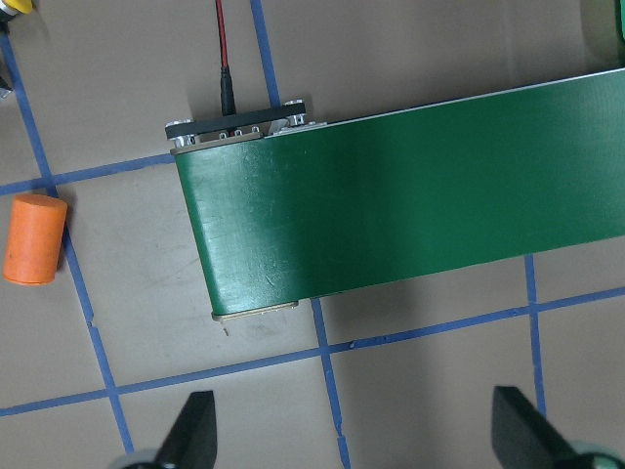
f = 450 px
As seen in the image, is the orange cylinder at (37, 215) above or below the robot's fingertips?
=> Above.
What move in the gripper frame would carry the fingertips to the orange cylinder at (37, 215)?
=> Left 27.1 centimetres, then up 4.7 centimetres, then forward 26.3 centimetres.
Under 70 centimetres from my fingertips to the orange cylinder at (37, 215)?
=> Yes.
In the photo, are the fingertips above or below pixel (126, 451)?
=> Above.
